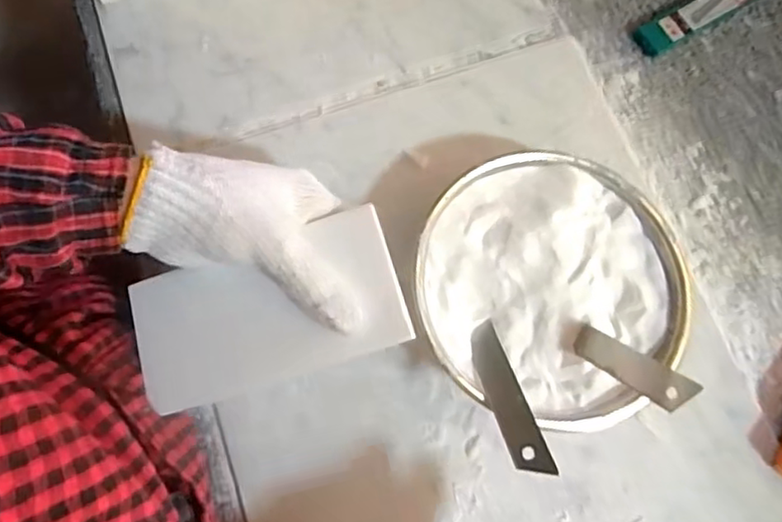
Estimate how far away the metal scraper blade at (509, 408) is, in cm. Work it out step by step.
Endpoints: (474, 330), (540, 474)
True size ≈ 8.0 cm
Size in the image = √((540 - 474)² + (474 - 330)²) = 158 px
Focal length ≈ 640 px
Distance from the camera = focal length × true size / size in the image = 640 × 8.0 / 158 = 32.4 cm
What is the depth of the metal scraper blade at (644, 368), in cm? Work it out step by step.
Endpoints: (576, 333), (692, 399)
True size ≈ 6.7 cm
Size in the image = √((692 - 576)² + (399 - 333)²) = 133 px
Distance from the camera = focal length × true size / size in the image = 640 × 6.7 / 133 = 32.2 cm
